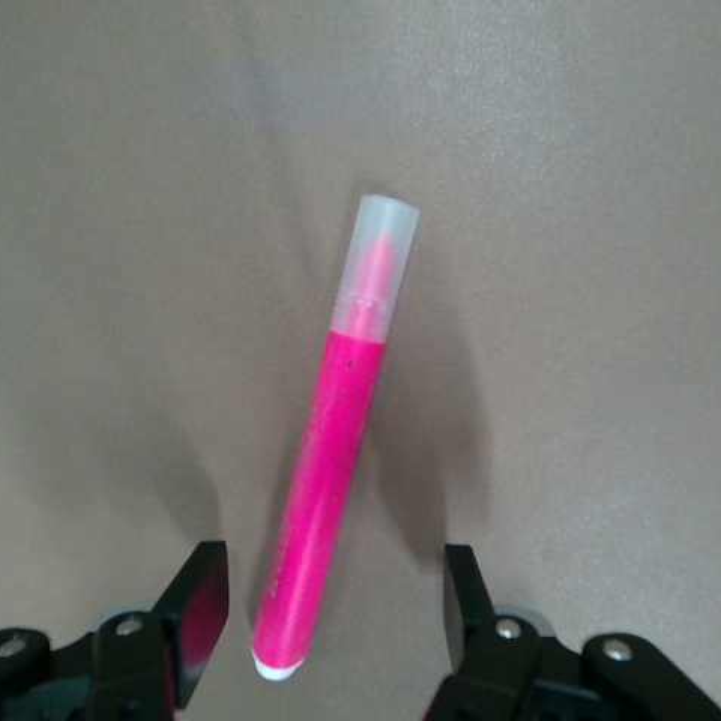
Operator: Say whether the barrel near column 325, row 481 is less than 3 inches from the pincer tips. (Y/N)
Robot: Y
